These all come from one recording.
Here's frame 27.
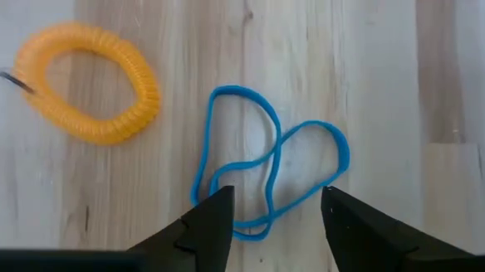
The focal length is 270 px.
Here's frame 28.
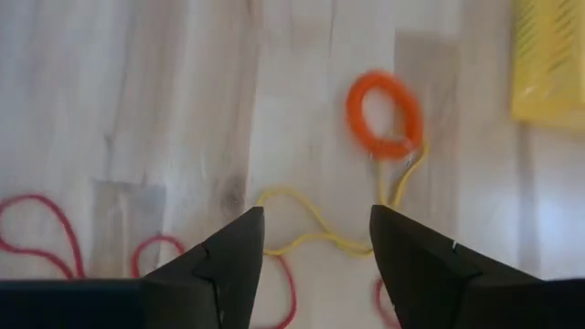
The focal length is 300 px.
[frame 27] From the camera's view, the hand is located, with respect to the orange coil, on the right.
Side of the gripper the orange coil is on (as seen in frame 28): right
